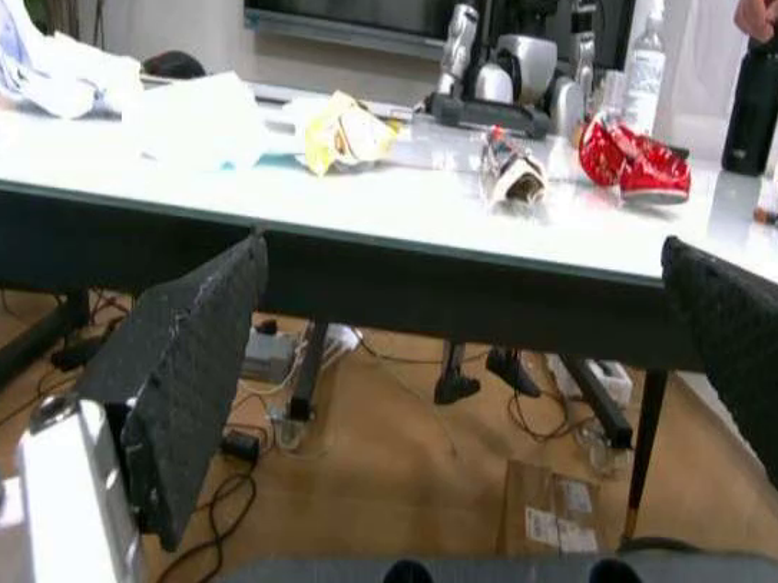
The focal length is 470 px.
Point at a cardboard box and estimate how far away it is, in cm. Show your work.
Pixel: (549, 507)
Opposite edges: (503, 507), (598, 520)
Apparent size = √((598 - 503)² + (520 - 507)²) = 96 px
True size ≈ 21.0 cm
Distance = focal length × true size / apparent size = 470 × 21.0 / 96 = 102.8 cm
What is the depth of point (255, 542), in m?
1.106
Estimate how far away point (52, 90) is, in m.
0.401
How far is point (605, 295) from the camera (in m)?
0.269
